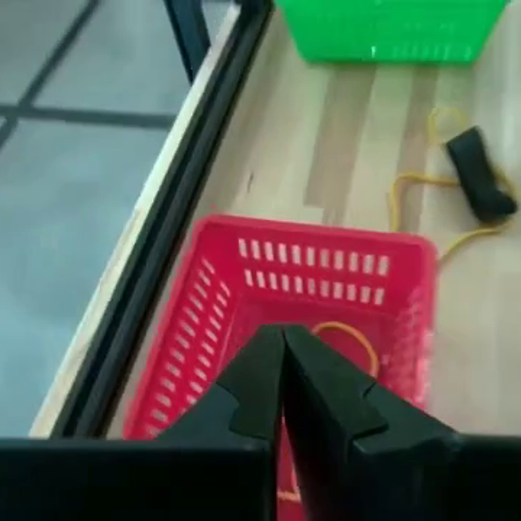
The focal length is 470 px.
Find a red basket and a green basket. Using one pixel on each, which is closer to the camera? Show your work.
Red basket: at (269, 272), depth ≈ 25.0 cm
Green basket: at (414, 31), depth ≈ 31.7 cm
Comparison: 25.0 < 31.7
Closer: red basket
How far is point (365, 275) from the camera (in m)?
0.23
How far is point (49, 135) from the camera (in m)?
1.79
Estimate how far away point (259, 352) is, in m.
0.09
